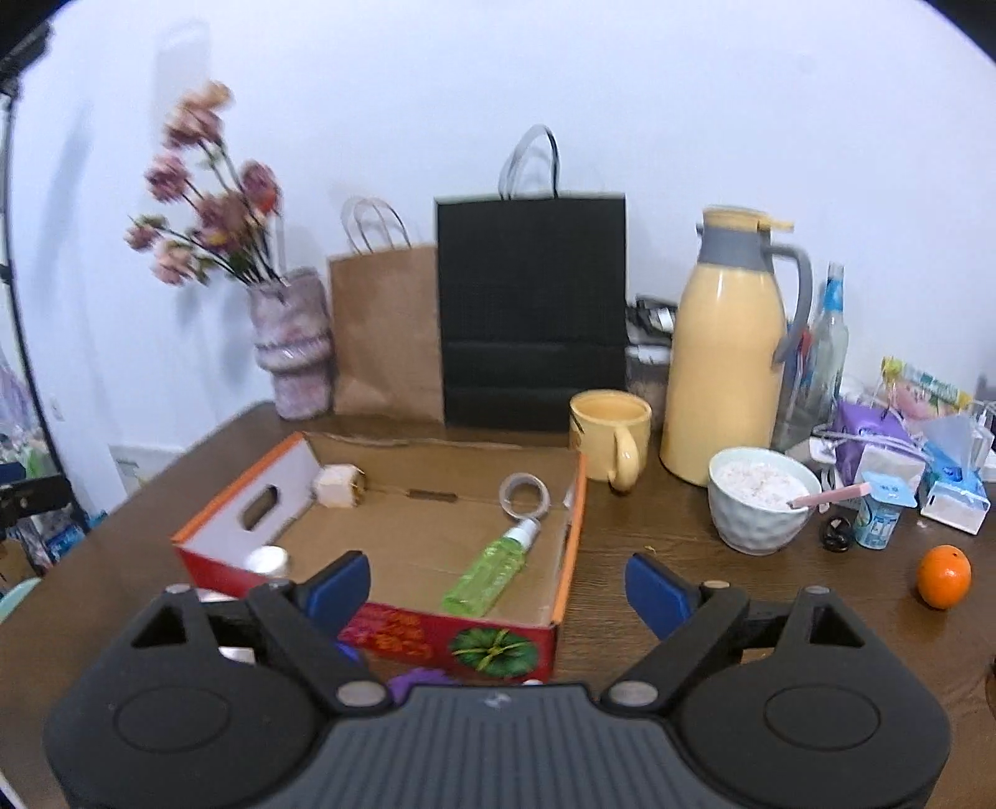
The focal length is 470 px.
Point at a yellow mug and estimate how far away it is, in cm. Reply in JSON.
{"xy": [617, 445], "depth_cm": 48.0}
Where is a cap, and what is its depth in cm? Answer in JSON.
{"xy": [527, 529], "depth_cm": 41.9}
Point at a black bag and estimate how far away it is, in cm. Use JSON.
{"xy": [530, 271], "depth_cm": 56.1}
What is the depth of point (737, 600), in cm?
8.2
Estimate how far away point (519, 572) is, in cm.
39.4
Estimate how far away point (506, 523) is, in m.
0.464
